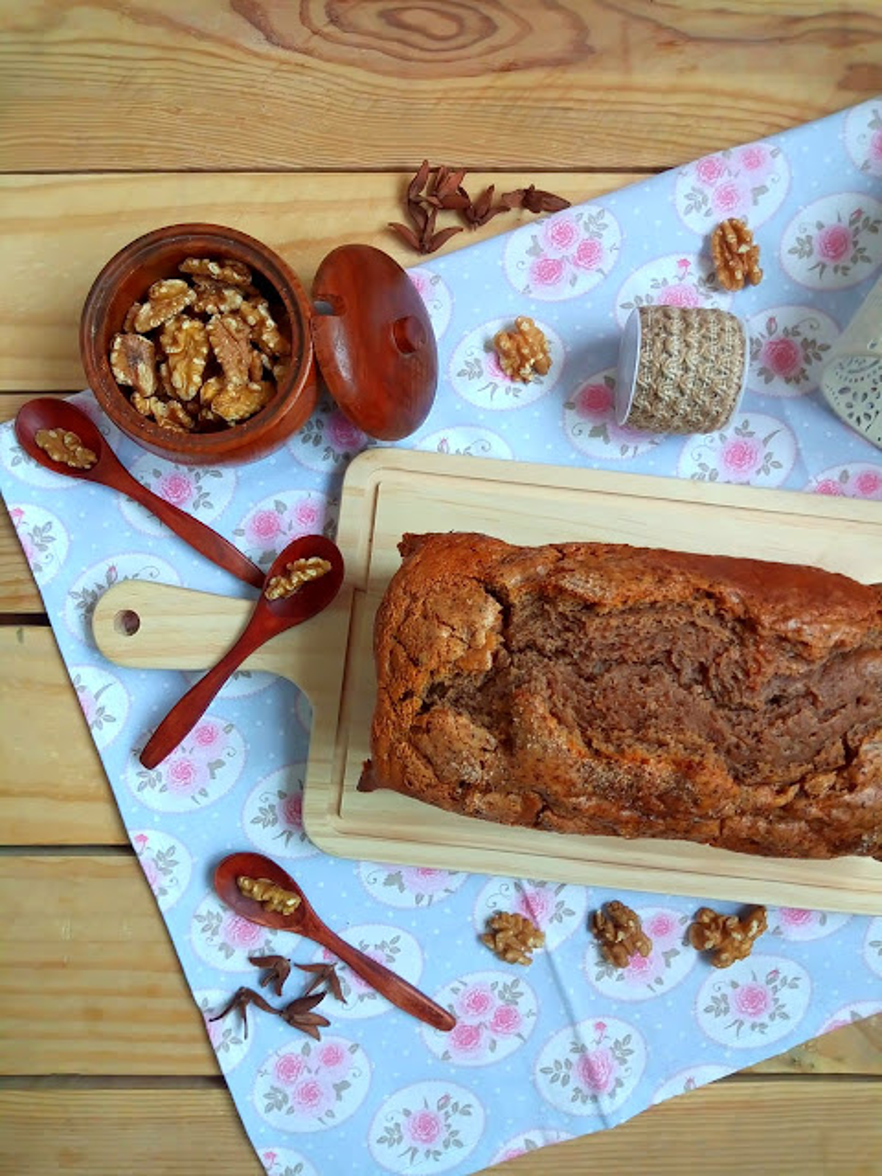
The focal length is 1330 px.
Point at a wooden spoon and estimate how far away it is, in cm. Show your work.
Location: (124, 482)
Opposite edges: (22, 407), (261, 581)
Apparent span = √((261 - 22)² + (581 - 407)²) = 296 px
Real span ≈ 13.5 cm
Depth = focal length × real span / apparent span = 1330 × 13.5 / 296 = 60.7 cm
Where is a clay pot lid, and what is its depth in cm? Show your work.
Location: (373, 342)
Opposite edges: (348, 245), (399, 440)
Apparent span = √((399 - 348)² + (440 - 245)²) = 202 px
Real span ≈ 8.5 cm
Depth = focal length × real span / apparent span = 1330 × 8.5 / 202 = 56.0 cm
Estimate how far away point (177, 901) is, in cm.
61.2
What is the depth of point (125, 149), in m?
0.62
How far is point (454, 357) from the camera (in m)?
0.61
